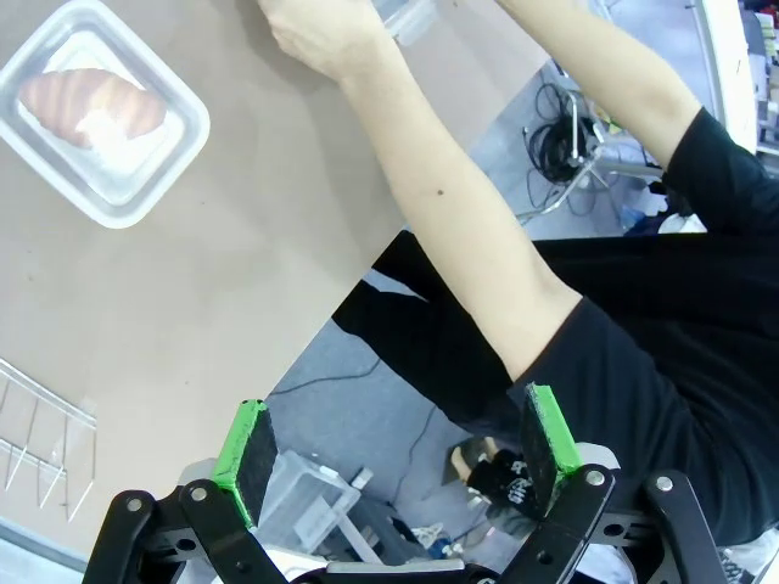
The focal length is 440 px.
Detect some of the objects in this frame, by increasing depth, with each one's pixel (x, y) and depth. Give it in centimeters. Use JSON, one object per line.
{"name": "croissant", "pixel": [78, 106], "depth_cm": 27.3}
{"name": "clear plastic container", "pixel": [84, 100], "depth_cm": 27.3}
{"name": "white wire rack", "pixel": [39, 430], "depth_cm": 35.9}
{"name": "clear plastic bin", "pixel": [304, 500], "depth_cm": 175.0}
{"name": "black cable bundle", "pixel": [549, 149], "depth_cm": 189.7}

